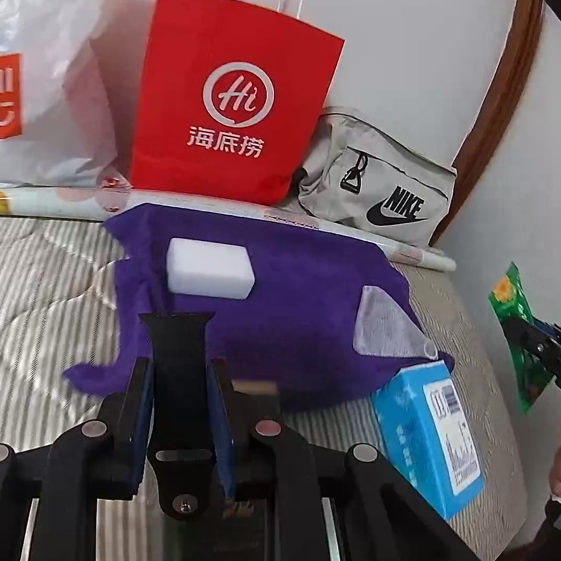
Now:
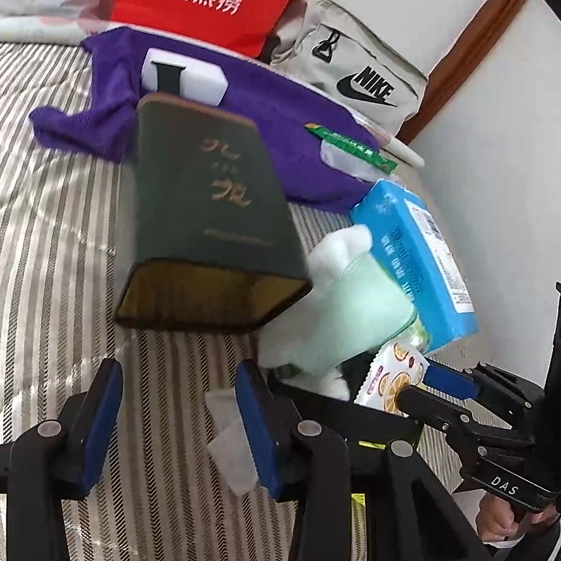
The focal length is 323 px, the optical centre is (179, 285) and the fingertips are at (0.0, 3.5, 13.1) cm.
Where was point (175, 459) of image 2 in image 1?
out of view
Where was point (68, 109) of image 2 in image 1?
[97, 332]
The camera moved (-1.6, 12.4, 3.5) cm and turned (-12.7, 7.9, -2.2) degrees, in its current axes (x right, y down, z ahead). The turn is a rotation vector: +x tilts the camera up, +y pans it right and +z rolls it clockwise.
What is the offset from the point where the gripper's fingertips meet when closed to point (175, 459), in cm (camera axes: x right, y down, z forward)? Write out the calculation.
Same point in image 1: out of view, so can't triangulate
Depth by eye ≈ 13.5 cm
Right of the camera ≈ -0.2 cm
Down from the camera ≈ 8.1 cm
From the fingertips = (right, down, depth) - fingertips = (-0.2, 8.1, 13.5) - (0.0, 3.5, 13.1) = (-0.2, 4.6, 0.4) cm
Between the fingers? no
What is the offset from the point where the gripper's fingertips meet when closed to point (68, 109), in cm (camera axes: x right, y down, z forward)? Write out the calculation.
Same point in image 1: (97, 332)
Lens distortion: too large to triangulate
Depth by eye ≈ 22.7 cm
Right of the camera ≈ -9.3 cm
Down from the camera ≈ -14.6 cm
From the fingertips = (right, down, depth) - fingertips = (-9.3, -14.6, 22.7) - (0.0, 3.5, 13.1) = (-9.3, -18.1, 9.6) cm
Between the fingers? no
